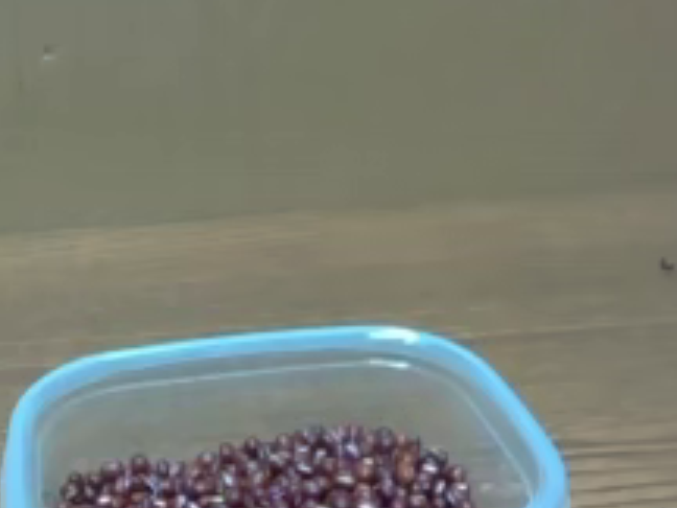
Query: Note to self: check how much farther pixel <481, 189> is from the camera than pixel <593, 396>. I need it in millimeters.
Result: 204 mm
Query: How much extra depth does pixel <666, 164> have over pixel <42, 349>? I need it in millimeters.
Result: 217 mm
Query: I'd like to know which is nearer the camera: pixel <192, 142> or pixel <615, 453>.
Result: pixel <615, 453>
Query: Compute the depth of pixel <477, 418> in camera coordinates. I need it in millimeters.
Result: 338 mm
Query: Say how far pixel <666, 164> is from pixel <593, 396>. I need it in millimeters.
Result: 275 mm
